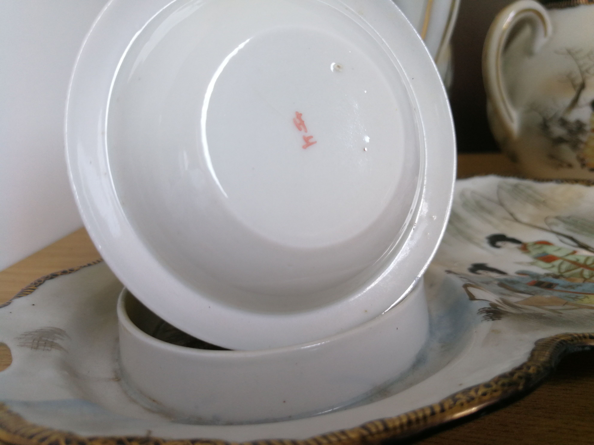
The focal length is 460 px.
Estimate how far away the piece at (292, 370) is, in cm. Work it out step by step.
Edges: (120, 347), (427, 339)
Real size ≈ 10.1 cm
Size in pixels = √((427 - 120)² + (347 - 339)²) = 307 px
Depth = focal length · real size / size in pixels = 460 · 10.1 / 307 = 15.1 cm
